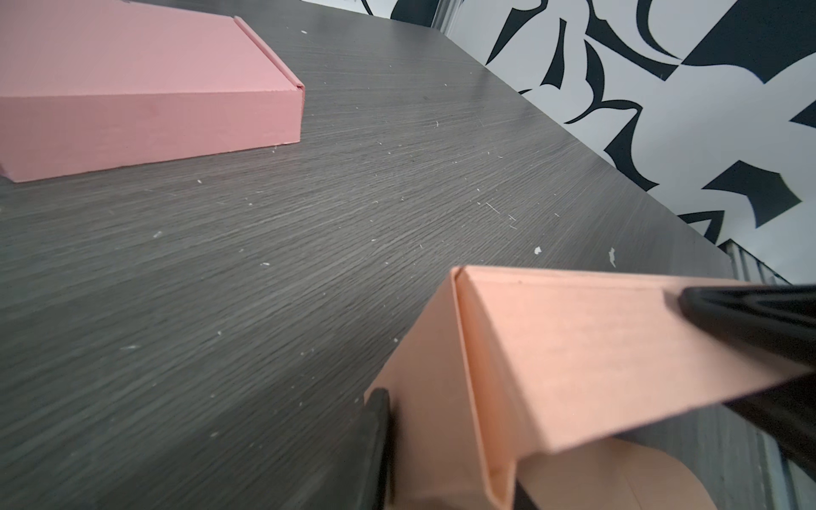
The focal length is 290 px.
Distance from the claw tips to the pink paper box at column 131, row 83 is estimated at 20.3 cm.
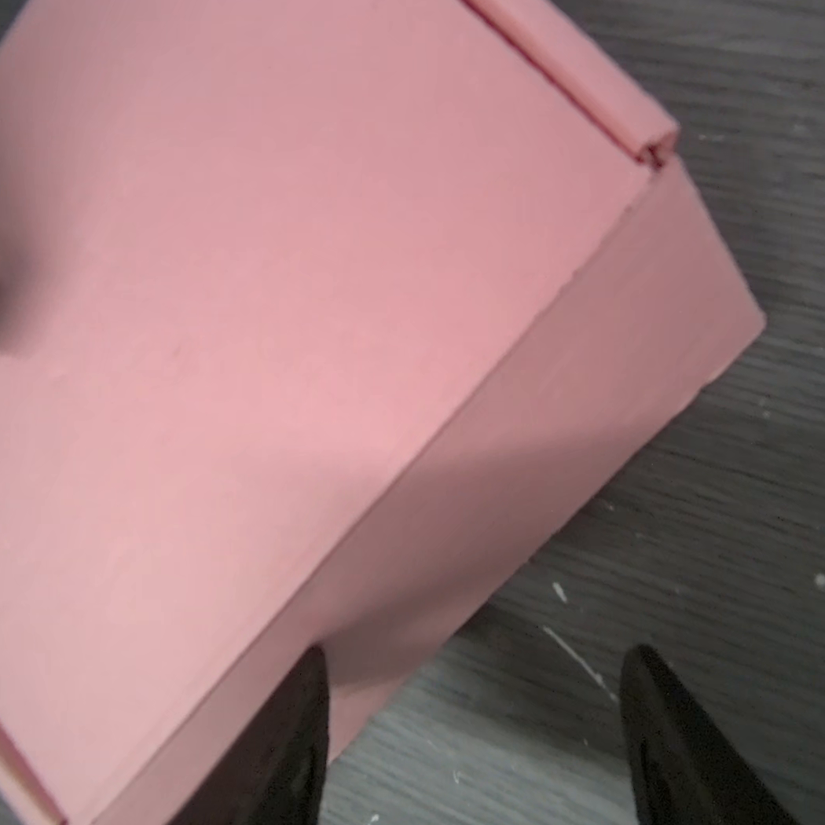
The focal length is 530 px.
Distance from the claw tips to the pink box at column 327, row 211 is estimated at 7.8 cm.
